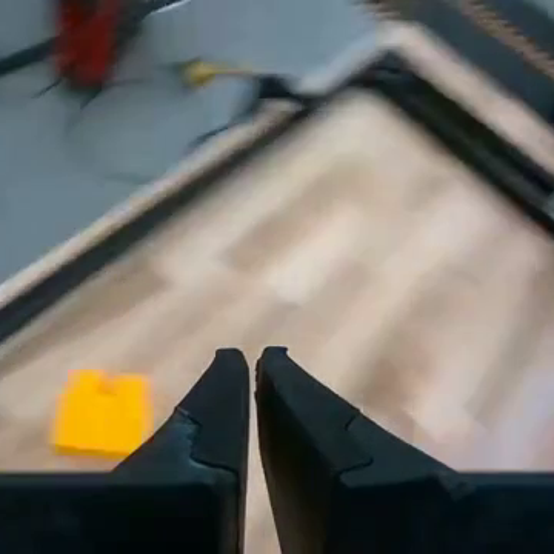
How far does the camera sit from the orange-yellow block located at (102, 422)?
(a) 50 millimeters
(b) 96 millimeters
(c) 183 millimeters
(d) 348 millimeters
(d) 348 millimeters
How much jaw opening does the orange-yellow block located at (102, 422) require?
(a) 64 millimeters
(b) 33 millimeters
(a) 64 millimeters
